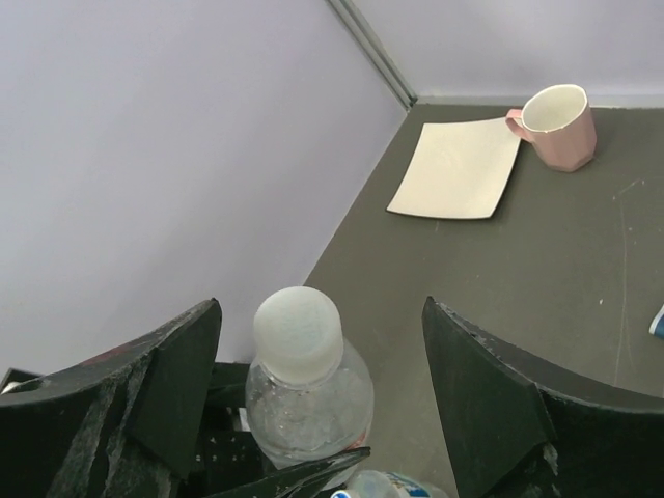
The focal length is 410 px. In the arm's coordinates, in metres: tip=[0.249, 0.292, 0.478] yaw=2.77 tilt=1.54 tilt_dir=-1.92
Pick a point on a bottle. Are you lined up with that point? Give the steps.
Bottle: at (309, 388)
Going straight down, the gripper lands at: (576, 478)
Error right in the image ≈ -0.035 m
Error up in the image ≈ -0.012 m, ignoring height (the point only appears above the landing spot because of the viewpoint)
Image right, in the arm's axes = (cos(yaw), sin(yaw)) = (cos(2.77), sin(2.77)) = (-0.932, 0.363)
Image up, in the arm's axes = (-sin(yaw), cos(yaw)) = (-0.363, -0.932)
Move = error right * image right + error up * image up = -0.035 * (-0.932, 0.363) + (-0.012) * (-0.363, -0.932) = (0.037, -0.002) m
Goal = tip + move = (0.249, 0.292) + (0.037, -0.002) = (0.286, 0.290) m
Distance to move = sqrt(0.037^2 + (-0.002)^2) = 0.037 m
Lined up (within 0.02 m)? 0.037 >= 0.02, so no
